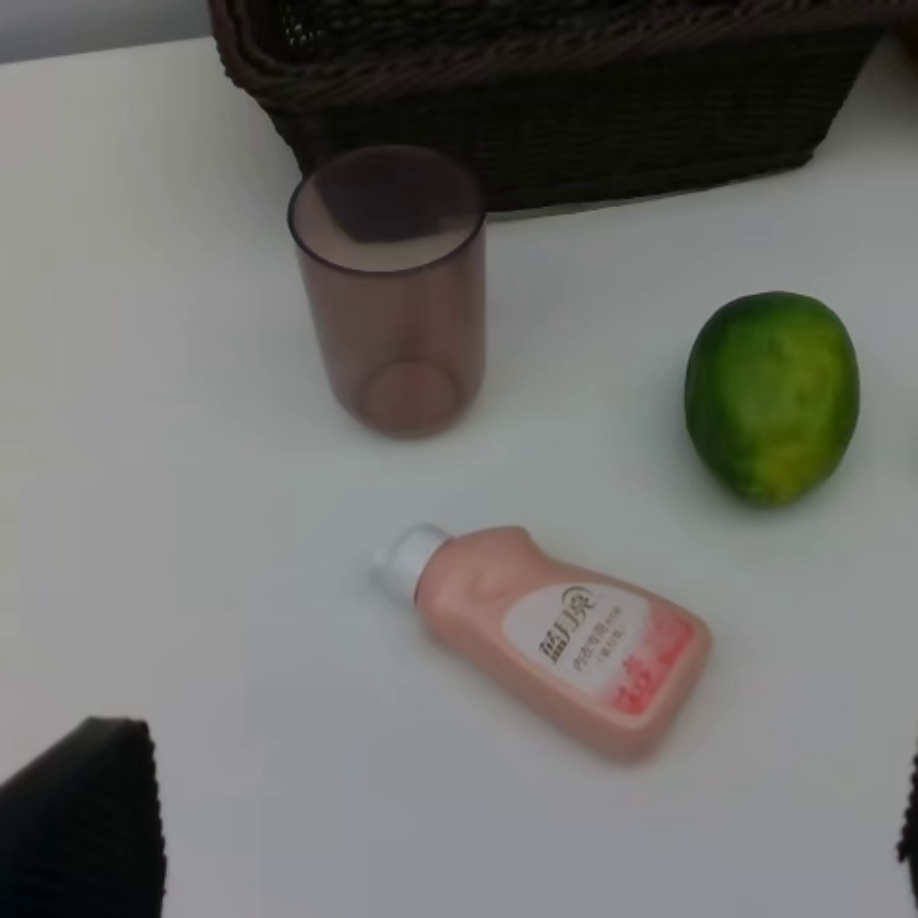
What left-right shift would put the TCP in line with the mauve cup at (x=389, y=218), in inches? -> left: 1.7
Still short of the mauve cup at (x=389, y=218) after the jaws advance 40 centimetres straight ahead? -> No
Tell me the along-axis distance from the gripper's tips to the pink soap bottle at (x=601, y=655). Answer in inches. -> 8.5
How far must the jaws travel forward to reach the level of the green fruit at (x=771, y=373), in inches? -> 11.3
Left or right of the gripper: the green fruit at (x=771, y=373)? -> right
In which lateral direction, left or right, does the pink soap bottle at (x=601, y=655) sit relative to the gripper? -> right
